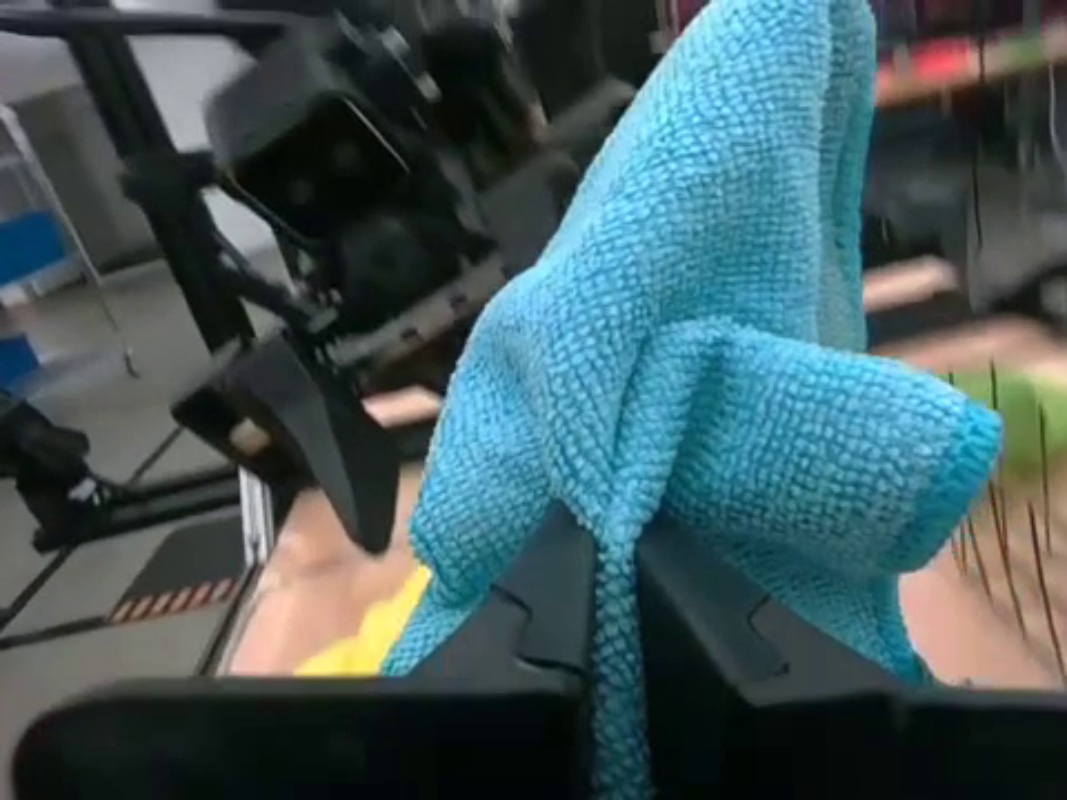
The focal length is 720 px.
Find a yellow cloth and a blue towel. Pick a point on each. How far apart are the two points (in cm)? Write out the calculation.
Yellow cloth: pixel (343, 656), depth ≈ 35.7 cm
Blue towel: pixel (667, 390), depth ≈ 9.5 cm
Gap across the image ≈ 17.4 cm
Depth gap = 35.7 - 9.5 = 26.2 cm
Straight-line distance = √(gap across the image² + depth gap²) = √(17.4² + 26.2²) = 31.5 cm
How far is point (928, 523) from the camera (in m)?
0.09
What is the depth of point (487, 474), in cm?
10.0
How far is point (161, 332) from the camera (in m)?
4.21
